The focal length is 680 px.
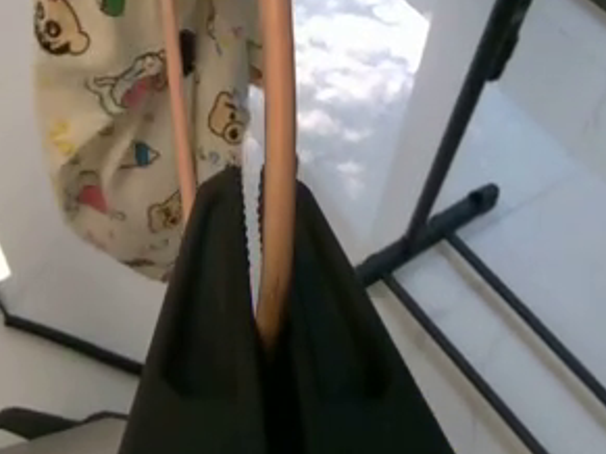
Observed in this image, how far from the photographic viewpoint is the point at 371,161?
133.8 centimetres

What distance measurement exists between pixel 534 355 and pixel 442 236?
0.240m

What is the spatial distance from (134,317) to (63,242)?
0.669 feet

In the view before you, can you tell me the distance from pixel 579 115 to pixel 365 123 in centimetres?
41.2

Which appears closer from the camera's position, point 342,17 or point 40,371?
point 40,371

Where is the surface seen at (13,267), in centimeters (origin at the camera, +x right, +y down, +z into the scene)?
(-52.8, 7.5, 117.4)

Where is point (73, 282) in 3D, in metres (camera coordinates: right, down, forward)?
(-0.410, 0.100, 1.169)

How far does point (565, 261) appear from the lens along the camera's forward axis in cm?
125.2

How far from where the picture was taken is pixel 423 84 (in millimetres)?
1435

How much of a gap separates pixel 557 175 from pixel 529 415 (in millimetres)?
457

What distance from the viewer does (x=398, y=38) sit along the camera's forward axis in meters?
1.496

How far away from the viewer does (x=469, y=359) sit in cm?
116.8

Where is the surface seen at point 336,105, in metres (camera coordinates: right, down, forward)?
(0.064, -0.250, 1.402)

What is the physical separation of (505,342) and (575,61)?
64.6 cm

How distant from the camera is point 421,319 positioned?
1.186 meters

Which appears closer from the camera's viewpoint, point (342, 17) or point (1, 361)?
point (1, 361)

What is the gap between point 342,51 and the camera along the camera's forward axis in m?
1.476

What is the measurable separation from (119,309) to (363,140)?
57.7cm

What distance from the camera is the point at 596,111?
1412 mm

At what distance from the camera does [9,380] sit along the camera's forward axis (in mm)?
1089
